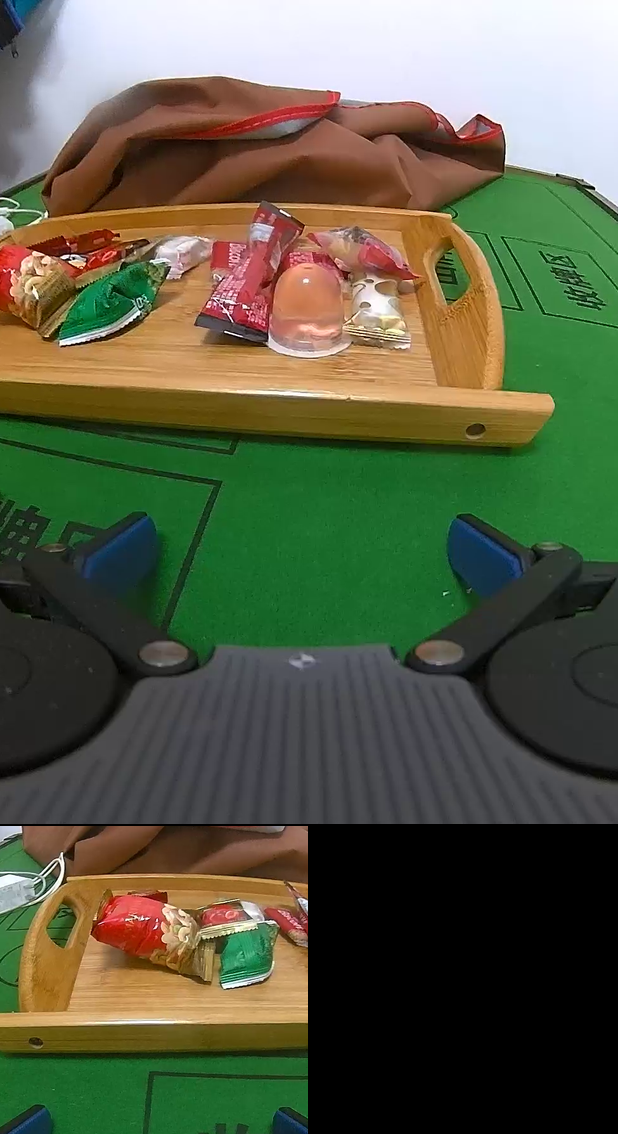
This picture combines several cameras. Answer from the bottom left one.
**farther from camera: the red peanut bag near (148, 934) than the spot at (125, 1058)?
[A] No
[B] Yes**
B

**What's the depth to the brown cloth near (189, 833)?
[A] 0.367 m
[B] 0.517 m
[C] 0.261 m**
A

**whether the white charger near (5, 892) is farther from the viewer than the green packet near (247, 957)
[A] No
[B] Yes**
B

